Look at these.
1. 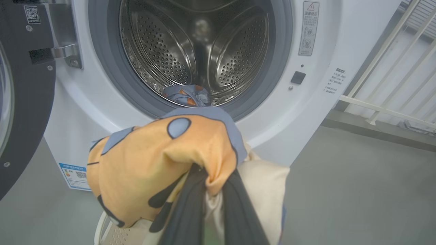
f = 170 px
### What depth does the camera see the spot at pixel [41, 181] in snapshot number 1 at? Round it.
45 centimeters

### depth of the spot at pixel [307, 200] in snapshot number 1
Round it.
62 centimeters

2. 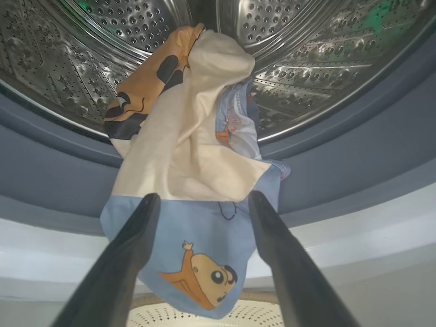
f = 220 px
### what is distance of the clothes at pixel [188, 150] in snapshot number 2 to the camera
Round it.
19 centimeters

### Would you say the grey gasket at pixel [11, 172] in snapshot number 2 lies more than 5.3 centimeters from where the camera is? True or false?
true

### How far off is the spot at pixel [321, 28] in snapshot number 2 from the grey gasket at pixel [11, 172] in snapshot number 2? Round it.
43 centimeters

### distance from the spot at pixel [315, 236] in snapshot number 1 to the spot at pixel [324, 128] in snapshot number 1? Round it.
84 centimeters

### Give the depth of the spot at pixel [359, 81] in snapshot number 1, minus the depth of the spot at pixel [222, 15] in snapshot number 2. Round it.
78 centimeters

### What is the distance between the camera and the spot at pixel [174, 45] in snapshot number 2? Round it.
22 centimeters

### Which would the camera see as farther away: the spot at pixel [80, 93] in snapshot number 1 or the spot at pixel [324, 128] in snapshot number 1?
the spot at pixel [324, 128] in snapshot number 1

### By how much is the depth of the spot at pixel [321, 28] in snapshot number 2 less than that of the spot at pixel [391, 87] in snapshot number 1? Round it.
78 centimeters

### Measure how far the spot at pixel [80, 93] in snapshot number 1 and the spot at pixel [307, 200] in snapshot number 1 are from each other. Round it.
77 centimeters

